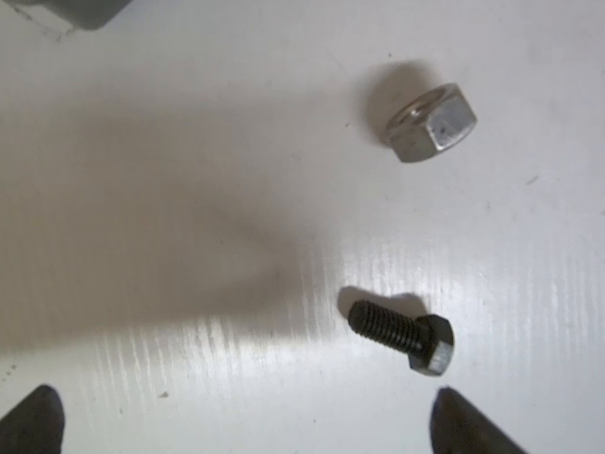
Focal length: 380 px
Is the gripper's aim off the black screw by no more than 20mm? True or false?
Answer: False.
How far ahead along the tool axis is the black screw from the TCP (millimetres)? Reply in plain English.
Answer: It's 29mm.
